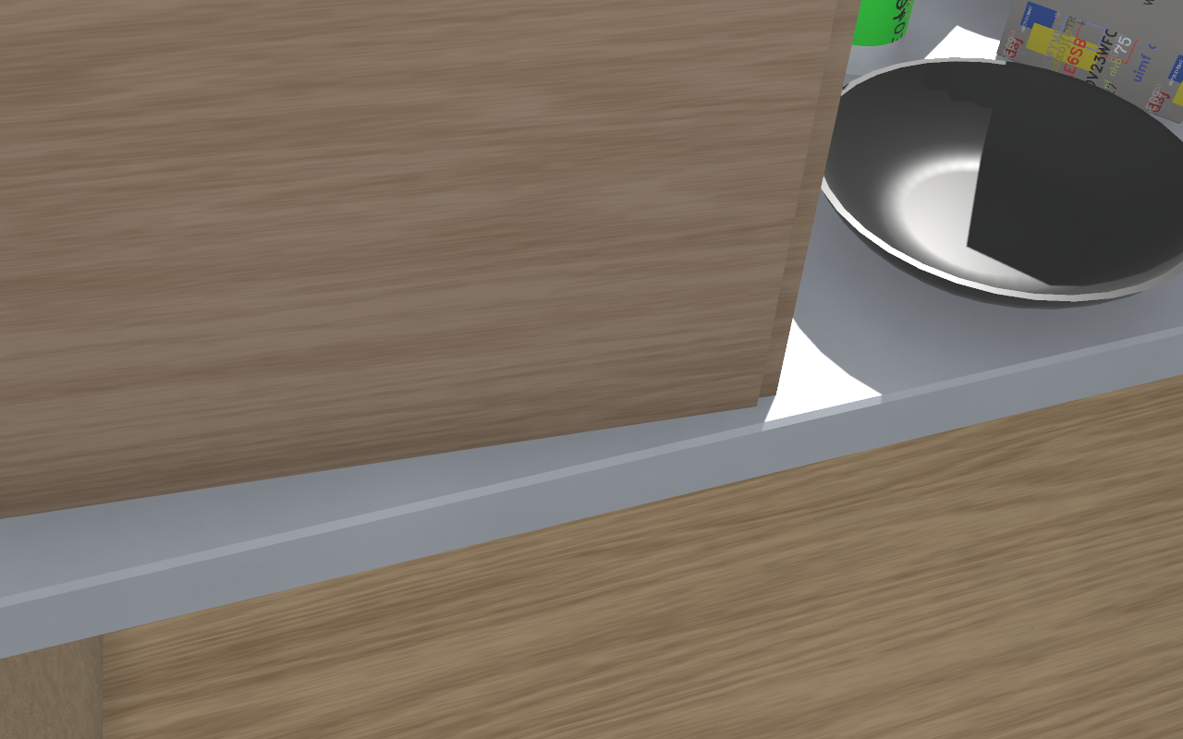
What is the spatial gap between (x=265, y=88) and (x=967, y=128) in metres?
0.314

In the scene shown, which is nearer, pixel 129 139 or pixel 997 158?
pixel 129 139

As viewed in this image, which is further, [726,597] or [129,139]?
[726,597]

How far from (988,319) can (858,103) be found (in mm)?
107

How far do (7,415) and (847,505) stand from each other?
101.9 cm

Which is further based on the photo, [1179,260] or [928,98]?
[928,98]

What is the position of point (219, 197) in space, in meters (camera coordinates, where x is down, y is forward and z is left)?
(-0.041, 0.255, 0.089)

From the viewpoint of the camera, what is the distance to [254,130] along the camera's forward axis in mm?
244

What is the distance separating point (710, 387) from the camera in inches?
13.60

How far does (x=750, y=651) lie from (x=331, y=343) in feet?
2.836

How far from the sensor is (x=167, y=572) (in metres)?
0.316

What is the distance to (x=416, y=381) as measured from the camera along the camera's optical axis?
1.036 feet

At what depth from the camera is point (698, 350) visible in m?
0.331

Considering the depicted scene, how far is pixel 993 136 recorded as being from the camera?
0.446 metres

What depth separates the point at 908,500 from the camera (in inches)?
47.44

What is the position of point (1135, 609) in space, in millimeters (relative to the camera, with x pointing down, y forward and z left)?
(250, 1116, -567)

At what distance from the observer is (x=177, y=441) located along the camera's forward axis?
314 millimetres
